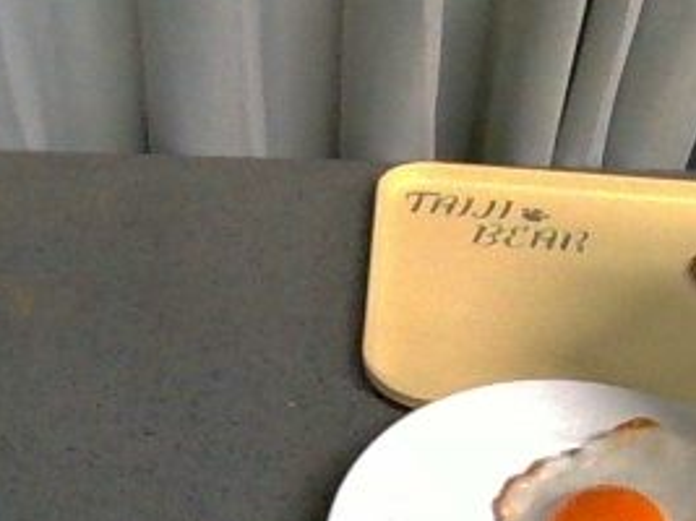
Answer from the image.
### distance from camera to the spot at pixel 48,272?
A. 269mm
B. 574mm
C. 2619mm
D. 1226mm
B. 574mm

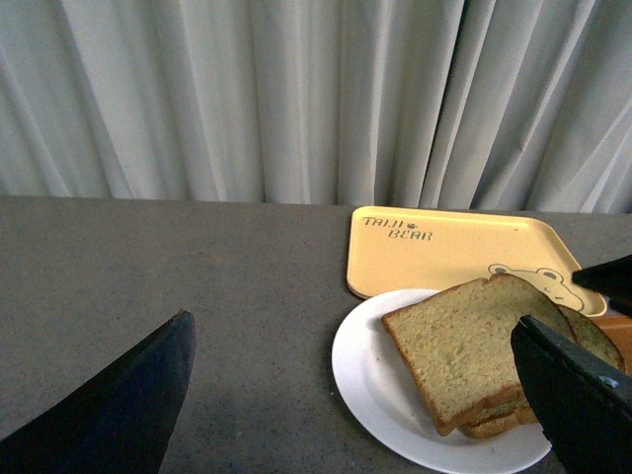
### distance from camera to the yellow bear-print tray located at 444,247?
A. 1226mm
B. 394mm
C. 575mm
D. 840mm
C. 575mm

